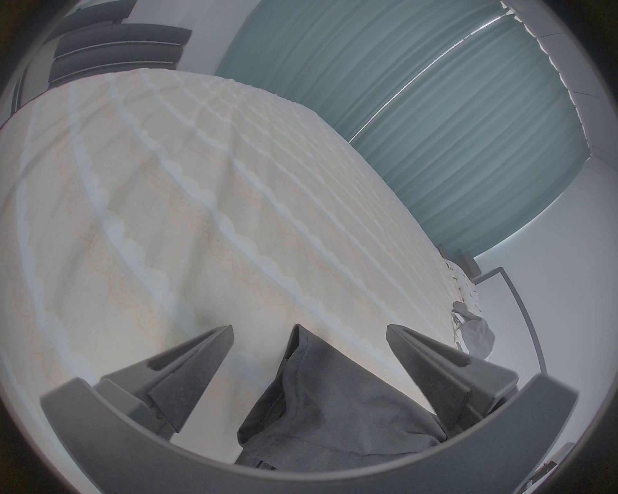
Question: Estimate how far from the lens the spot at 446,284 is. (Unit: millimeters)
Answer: Estimated at 725 mm.

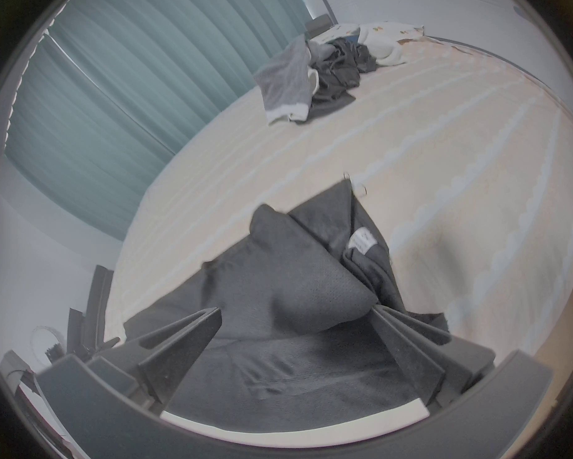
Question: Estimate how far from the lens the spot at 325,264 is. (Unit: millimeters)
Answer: Estimated at 121 mm.

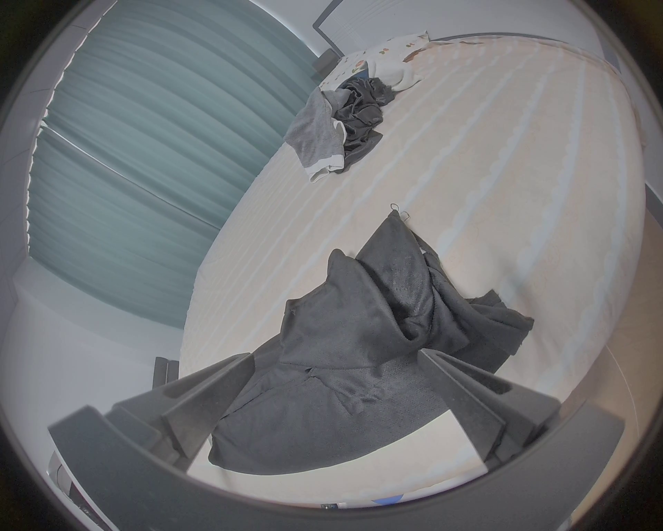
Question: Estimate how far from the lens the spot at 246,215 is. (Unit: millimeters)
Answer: Estimated at 783 mm.

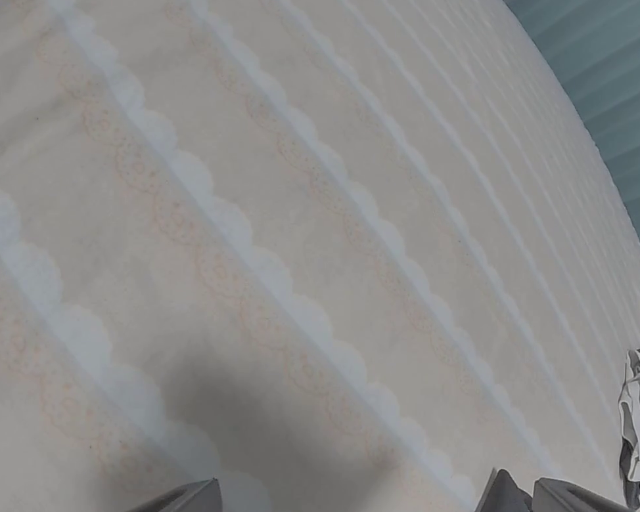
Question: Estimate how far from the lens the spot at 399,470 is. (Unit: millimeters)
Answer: Estimated at 149 mm.

